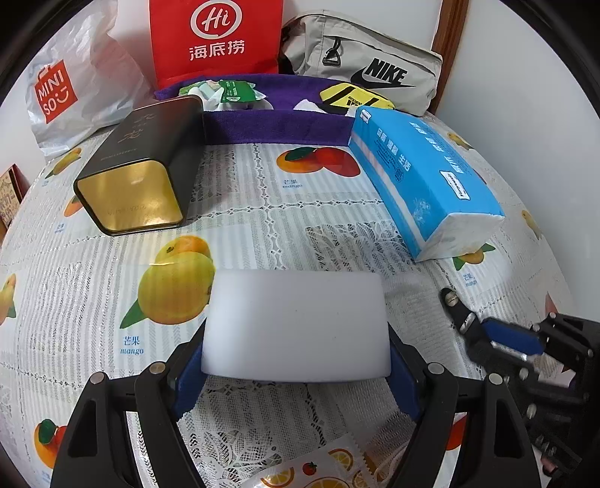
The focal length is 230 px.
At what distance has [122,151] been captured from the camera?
10.5 cm

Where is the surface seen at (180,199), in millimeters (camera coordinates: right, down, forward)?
(-79, -41, 138)

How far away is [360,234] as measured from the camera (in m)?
0.167

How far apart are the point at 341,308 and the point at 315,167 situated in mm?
156

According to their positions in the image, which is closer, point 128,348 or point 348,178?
point 128,348

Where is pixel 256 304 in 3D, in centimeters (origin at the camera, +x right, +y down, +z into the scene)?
(-1.7, 1.9, 9.7)

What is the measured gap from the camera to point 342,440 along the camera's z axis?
9.1 cm

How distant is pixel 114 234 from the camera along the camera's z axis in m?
0.143

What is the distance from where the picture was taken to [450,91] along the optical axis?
17.24 inches

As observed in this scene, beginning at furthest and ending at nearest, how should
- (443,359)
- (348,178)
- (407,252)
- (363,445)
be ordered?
(348,178) > (407,252) > (443,359) > (363,445)

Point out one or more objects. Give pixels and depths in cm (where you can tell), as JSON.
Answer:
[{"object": "white Miniso bag", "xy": [71, 90]}, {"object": "red bag", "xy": [218, 38]}, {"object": "grey Nike pouch", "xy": [360, 64]}, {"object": "blue tissue pack", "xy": [420, 180], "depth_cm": 13.3}, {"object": "purple fabric tray", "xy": [274, 120], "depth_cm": 20.4}, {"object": "fruit-print sachet", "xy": [315, 473]}]

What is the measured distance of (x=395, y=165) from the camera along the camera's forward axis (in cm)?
15.9

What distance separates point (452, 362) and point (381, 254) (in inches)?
3.71

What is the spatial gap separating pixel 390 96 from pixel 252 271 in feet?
1.517

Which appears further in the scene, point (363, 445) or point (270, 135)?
point (270, 135)

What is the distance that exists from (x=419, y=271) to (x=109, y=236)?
0.246m

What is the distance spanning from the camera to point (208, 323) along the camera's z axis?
0.093m

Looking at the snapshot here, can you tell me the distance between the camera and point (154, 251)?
5.55 inches
